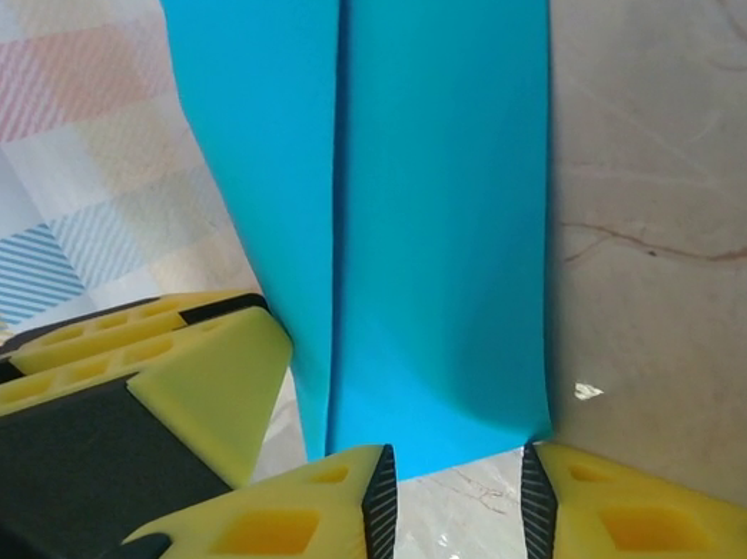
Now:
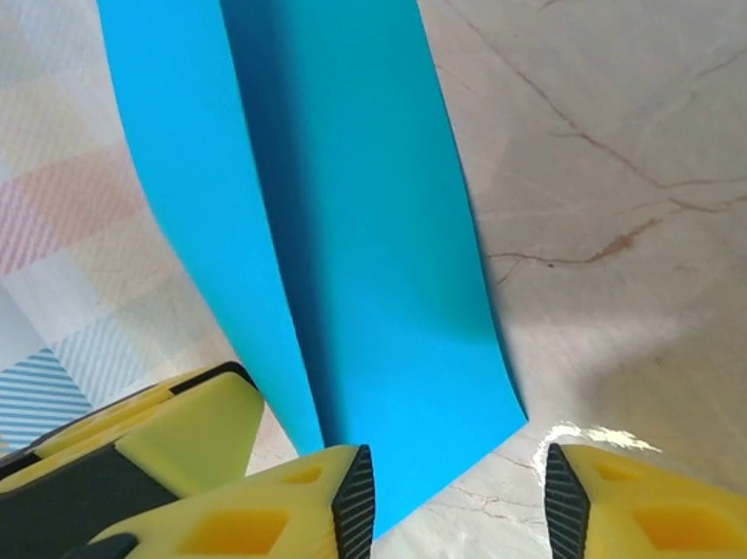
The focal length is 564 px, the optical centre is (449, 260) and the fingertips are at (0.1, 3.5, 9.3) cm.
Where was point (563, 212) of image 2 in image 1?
[695, 184]
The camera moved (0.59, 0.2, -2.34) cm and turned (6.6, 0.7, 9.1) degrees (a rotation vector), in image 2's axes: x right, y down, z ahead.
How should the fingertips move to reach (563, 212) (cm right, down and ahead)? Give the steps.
Same point in image 1: (695, 184)
Lens distortion: small
With the camera's turn undone = (695, 184) rotated by (-6.6, -0.7, -9.1) degrees = (674, 213)
Disparity in x = 674 − 563 = 111 px
Pixels from centre = 674 − 449 = 225 px
Depth = (focal length × move right − pixels from centre × move ahead) ÷ disparity = (564 × 0.59 − 225 × (-2.34)) ÷ 111 = (332.76 − (-526.5)) ÷ 111 = 859.26 ÷ 111 = 7.7 cm
Right of the camera = (x − centre x) × depth ÷ focal length = (563 − 449) × 7.7 ÷ 564 = 1.6 cm
Down from the camera = (y − centre y) × depth ÷ focal length = (212 − 260) × 7.7 ÷ 564 = -0.7 cm
Offset = (right, down, depth) − fingertips = (1.6, -0.7, 7.7) − (0.1, 3.5, 9.3) = (1.5, -4.2, -1.6) cm
Would closing now pinch that exact spot? no
